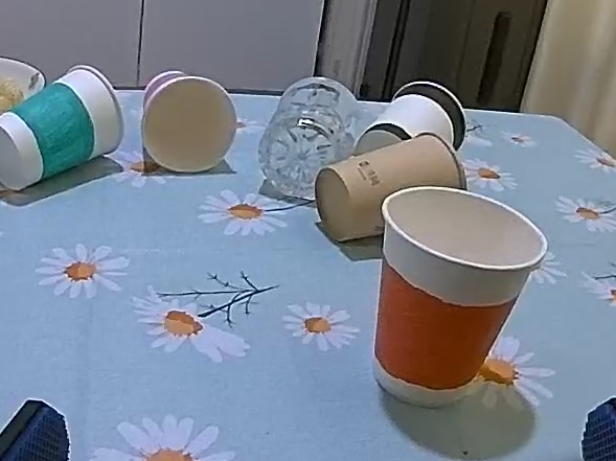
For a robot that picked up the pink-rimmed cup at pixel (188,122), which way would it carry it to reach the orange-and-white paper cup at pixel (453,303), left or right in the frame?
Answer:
right
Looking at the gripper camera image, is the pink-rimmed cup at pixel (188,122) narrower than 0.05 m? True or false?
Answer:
false
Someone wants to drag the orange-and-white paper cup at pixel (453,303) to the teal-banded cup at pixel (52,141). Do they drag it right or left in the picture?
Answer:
left
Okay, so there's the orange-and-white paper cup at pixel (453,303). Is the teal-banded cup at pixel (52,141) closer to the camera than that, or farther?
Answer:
farther
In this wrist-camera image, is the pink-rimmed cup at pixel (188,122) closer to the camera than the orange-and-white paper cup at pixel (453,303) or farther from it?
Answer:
farther
